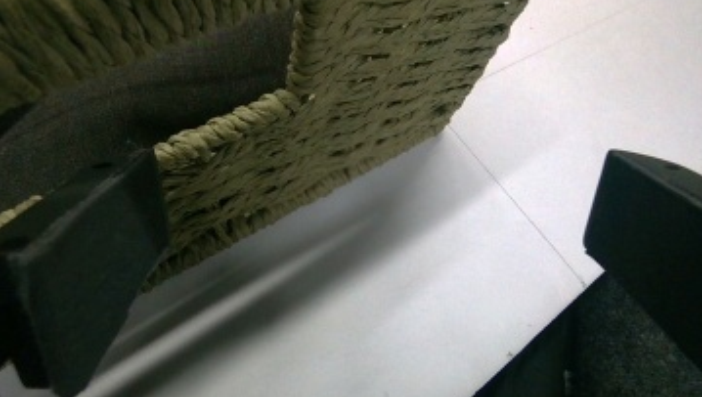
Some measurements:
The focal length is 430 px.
Prompt: Estimate depth: the spot at (673, 30). Use m. Return JSON.
Response: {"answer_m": 0.288}

Prompt: Estimate depth: the spot at (523, 364). Use m. Return JSON.
Response: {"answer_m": 0.250}

Prompt: Estimate depth: the spot at (386, 155). Use m. Return JSON.
Response: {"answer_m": 0.179}

Prompt: Estimate depth: the spot at (257, 347). Use m. Return JSON.
Response: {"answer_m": 0.139}

Prompt: Estimate depth: the spot at (176, 40). Use m. Return JSON.
Response: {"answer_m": 0.067}

Prompt: Estimate depth: the spot at (646, 126). Use m. Return JSON.
Response: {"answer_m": 0.236}

Prompt: Based on this photo, what's the distance between the spot at (257, 347) and the spot at (386, 155) in m? Return JSON.
Response: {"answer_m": 0.090}

Prompt: Find the distance between the spot at (568, 339) and the camera. Use m. Return JSON.
Response: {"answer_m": 0.257}

